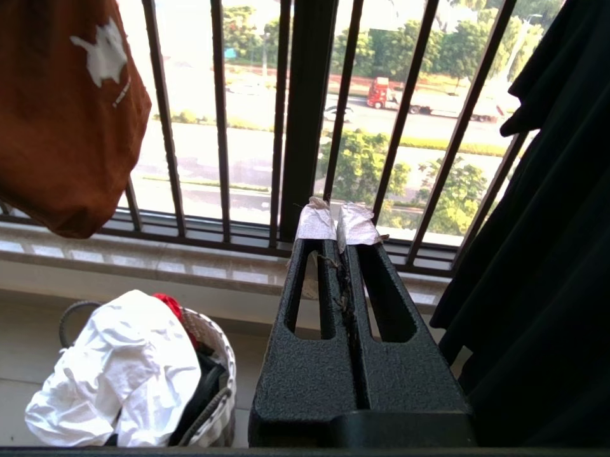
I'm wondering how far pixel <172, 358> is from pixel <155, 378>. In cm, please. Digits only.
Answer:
3.7
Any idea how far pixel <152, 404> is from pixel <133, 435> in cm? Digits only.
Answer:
4.8
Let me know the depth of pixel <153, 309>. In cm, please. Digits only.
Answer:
67.2
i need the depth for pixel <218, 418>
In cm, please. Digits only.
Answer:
59.5
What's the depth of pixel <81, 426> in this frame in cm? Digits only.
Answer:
59.0
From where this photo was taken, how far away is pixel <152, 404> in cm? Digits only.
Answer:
60.3
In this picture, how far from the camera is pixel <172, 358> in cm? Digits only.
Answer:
63.2
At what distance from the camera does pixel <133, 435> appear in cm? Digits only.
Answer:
58.4
